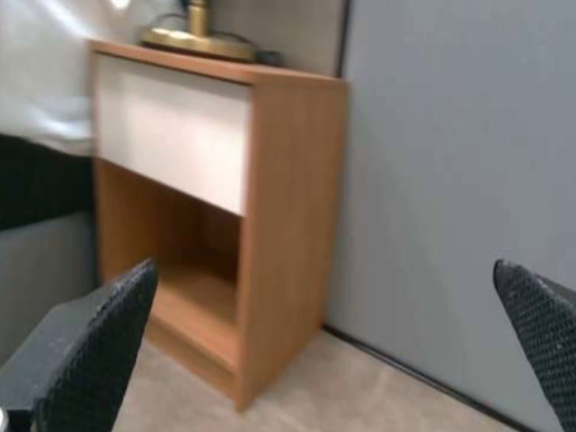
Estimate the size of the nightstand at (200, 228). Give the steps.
Real size ≈ 49.8 cm
Edge pixels: (96, 217), (332, 242)
Size in pixels = sqrt((332 - 96)^2 + (242 - 217)^2) = 237 px
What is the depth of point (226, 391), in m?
0.718
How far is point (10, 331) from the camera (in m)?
0.700
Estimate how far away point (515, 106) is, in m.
0.630
